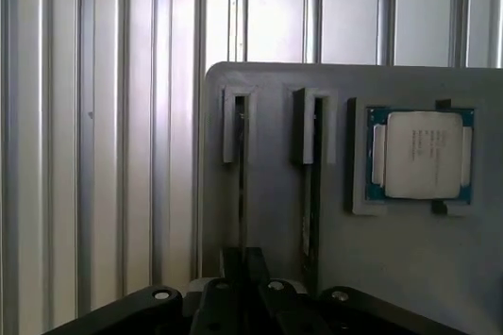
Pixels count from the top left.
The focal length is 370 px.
If someone meant to list the processor chip seen at 421,156 and the ram from left to right but mistakenly went right to left, which would they name first, the processor chip seen at 421,156 or the ram?
A. the ram B. the processor chip
B
If a cover slid in from the right edge of the image, would the ram be hidden after or before the processor chip seen at 421,156?
A. before B. after
B
